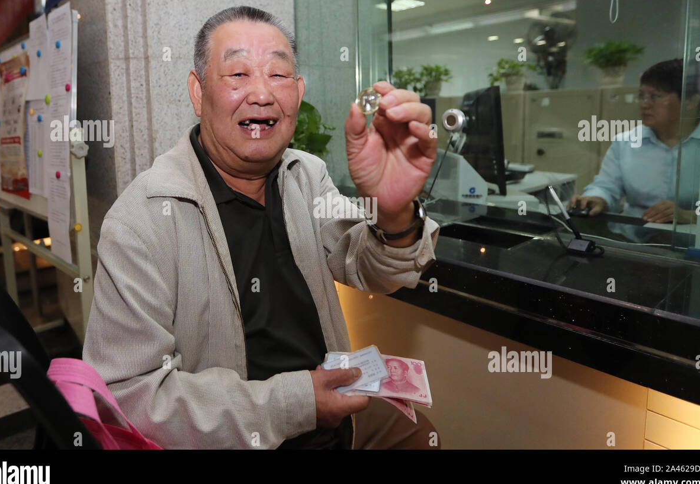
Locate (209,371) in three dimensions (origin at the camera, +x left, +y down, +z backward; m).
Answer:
(0.34, 0.31, -1.20)

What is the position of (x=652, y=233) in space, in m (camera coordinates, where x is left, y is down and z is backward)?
(-1.24, -0.03, -2.06)

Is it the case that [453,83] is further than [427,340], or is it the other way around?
[453,83]

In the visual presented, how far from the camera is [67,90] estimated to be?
6.92ft

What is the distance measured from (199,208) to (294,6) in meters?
2.03

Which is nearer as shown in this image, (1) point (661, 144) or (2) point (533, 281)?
(2) point (533, 281)

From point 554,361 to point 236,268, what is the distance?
104 centimetres

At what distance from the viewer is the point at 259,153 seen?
1.33 metres

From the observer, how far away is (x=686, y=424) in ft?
4.48

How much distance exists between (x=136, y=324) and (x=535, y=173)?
8.74 ft

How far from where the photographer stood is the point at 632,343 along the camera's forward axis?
1.35 metres

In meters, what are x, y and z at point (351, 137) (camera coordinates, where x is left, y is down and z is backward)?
(0.00, -0.25, -1.18)

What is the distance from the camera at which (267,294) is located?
1.39m

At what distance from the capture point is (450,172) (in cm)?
255

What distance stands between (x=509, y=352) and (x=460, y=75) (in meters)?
3.17

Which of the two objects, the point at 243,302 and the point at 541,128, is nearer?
the point at 243,302

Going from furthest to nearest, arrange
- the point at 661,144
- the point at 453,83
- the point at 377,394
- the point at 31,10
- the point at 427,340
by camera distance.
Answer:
the point at 453,83
the point at 31,10
the point at 661,144
the point at 427,340
the point at 377,394

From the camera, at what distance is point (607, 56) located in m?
2.84

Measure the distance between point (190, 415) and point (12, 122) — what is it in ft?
8.03

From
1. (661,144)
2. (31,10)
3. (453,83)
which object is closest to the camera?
(661,144)

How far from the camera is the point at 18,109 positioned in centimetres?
263

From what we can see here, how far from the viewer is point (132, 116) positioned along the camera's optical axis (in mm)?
2243

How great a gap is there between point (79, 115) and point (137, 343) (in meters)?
1.84
